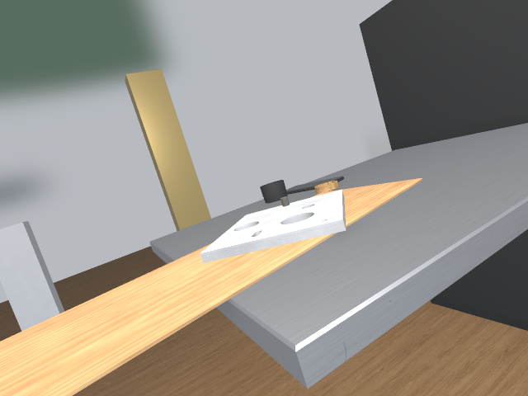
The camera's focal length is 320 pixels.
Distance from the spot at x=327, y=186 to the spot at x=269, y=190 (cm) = 16
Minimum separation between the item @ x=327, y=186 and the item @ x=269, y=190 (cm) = 10
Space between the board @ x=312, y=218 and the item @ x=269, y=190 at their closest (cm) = 18
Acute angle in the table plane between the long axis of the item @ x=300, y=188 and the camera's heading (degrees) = 45
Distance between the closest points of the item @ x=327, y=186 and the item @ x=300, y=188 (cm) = 3
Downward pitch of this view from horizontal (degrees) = 7
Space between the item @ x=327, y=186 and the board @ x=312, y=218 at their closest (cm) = 11
